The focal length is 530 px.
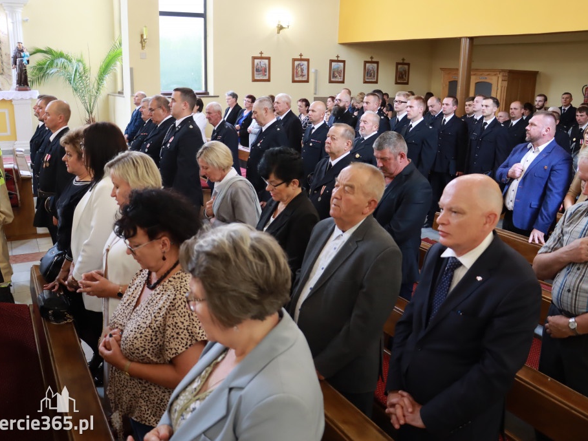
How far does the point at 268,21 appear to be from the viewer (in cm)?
1313

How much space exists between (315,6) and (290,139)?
7.91m

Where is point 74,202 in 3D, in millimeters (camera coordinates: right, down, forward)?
(-1331, -112, 3192)

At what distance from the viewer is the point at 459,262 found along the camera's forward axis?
1902 millimetres

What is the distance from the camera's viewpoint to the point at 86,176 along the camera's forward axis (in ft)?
10.7

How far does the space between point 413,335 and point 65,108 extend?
402 centimetres

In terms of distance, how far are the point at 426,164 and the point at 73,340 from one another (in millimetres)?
5283

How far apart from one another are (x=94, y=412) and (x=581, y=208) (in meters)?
2.22

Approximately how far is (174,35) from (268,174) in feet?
36.3

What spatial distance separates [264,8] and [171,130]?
28.5 ft

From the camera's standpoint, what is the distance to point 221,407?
1272mm

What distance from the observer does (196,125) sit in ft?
17.6

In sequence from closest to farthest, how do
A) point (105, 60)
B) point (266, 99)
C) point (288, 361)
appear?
point (288, 361) → point (266, 99) → point (105, 60)

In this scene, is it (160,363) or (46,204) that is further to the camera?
(46,204)

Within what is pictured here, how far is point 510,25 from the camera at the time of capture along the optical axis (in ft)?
31.1

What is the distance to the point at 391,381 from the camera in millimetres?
2055

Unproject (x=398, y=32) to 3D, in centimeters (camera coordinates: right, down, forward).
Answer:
(235, -424, 1203)

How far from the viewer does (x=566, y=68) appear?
40.4ft

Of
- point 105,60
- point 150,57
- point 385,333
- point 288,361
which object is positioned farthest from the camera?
point 105,60

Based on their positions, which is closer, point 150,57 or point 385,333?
point 385,333

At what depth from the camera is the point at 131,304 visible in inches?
78.4

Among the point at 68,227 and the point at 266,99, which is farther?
the point at 266,99

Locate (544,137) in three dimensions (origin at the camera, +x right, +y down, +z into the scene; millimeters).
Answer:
(2028, -672, 4331)
